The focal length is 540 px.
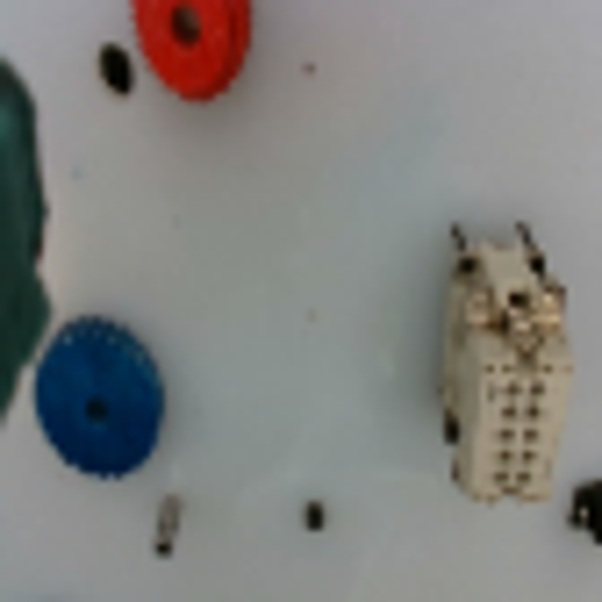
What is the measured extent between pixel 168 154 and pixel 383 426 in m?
0.22

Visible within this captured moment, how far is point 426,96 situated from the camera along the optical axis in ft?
0.92

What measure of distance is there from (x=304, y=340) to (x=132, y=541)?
21.9 centimetres

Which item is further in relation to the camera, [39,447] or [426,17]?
[39,447]

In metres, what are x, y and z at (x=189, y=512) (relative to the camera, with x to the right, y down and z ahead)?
(-0.083, 0.154, 0.373)

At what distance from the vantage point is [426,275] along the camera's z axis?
0.31 m

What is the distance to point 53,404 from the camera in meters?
0.35

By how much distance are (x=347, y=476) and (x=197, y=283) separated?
164 mm

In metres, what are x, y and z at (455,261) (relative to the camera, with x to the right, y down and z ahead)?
(0.088, -0.023, 0.311)

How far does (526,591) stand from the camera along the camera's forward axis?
1.232 feet

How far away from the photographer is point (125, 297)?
0.34 meters

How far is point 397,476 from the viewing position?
1.169 feet

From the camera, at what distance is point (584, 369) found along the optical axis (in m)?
0.33

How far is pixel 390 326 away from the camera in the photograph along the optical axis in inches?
12.80

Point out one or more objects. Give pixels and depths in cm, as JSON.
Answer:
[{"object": "red gear", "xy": [189, 39], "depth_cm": 25.9}, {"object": "blue gear", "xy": [96, 390], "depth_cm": 34.4}, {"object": "beige block", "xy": [505, 376], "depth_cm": 23.0}]

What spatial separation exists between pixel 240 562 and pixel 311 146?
30.4 centimetres
